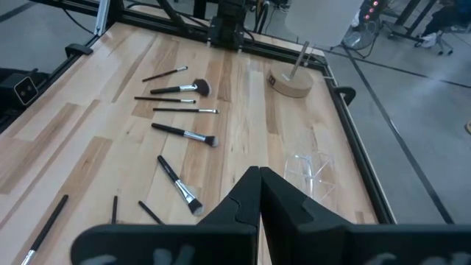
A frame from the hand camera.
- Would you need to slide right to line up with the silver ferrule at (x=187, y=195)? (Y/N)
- N
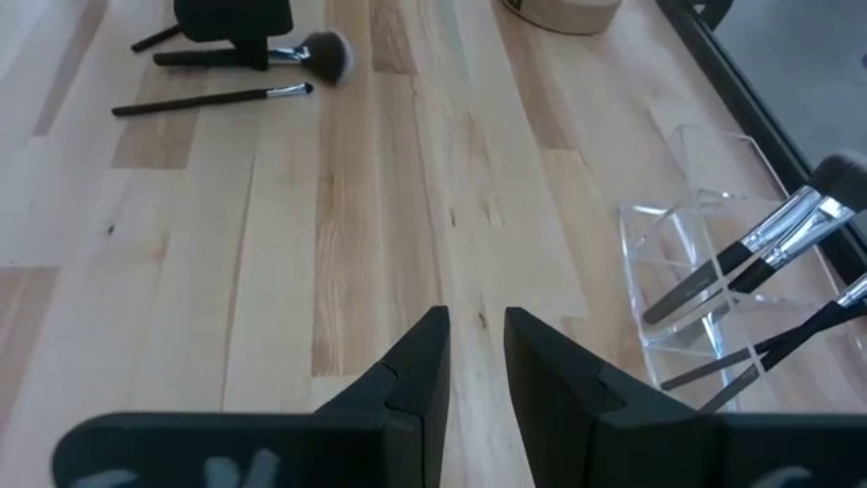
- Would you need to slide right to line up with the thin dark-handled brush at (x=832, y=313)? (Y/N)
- Y
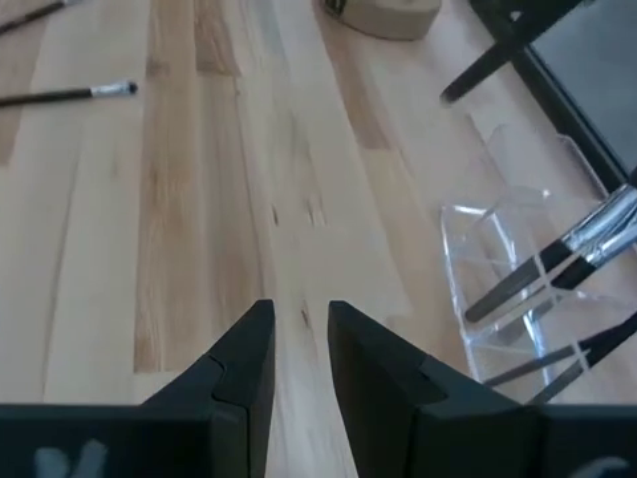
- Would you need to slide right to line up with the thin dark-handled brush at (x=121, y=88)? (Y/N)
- N
